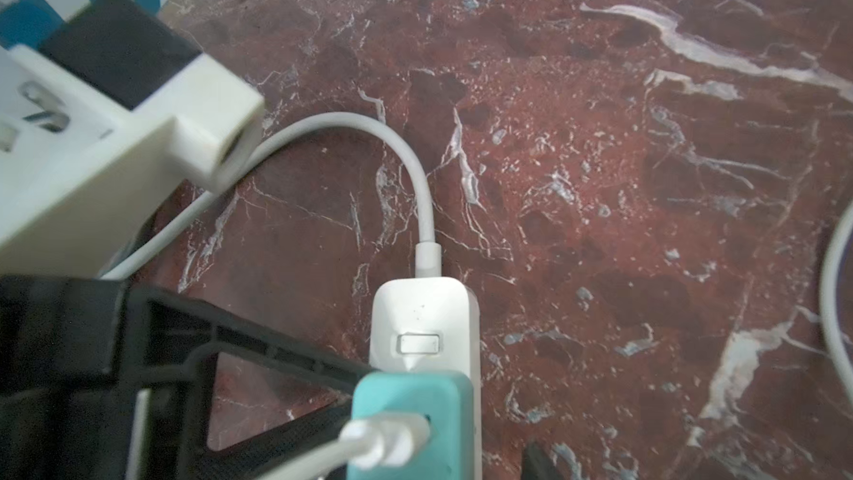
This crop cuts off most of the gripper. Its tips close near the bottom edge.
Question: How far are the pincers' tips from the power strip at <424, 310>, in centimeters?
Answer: 4.9 cm

